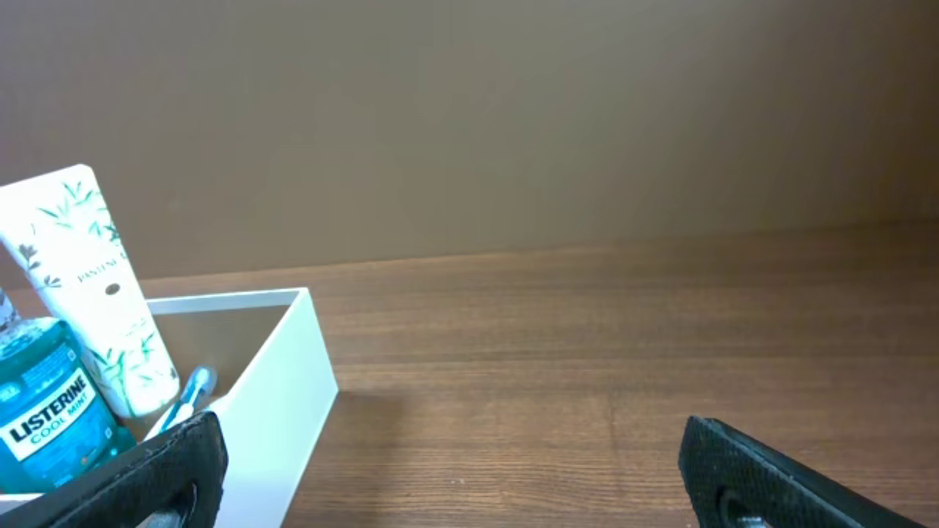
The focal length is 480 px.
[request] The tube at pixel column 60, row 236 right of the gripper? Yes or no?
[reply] No.
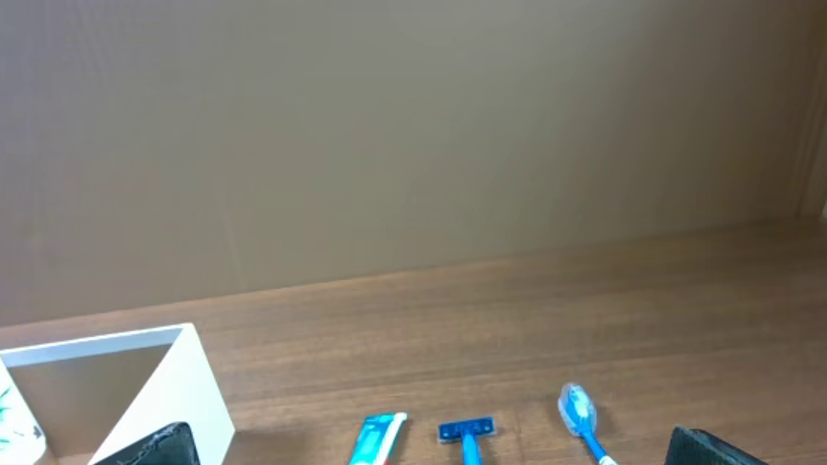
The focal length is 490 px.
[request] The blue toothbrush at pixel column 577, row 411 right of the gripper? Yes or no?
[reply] Yes.
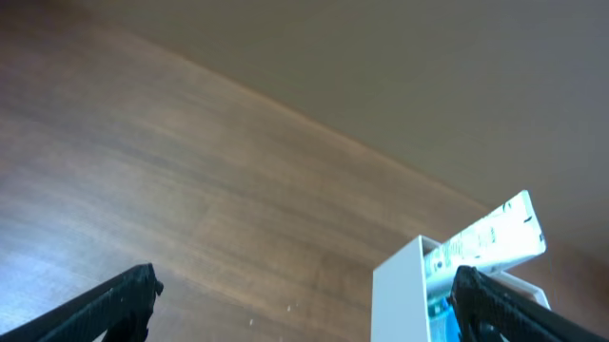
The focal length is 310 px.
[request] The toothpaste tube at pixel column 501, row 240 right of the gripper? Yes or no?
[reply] Yes.
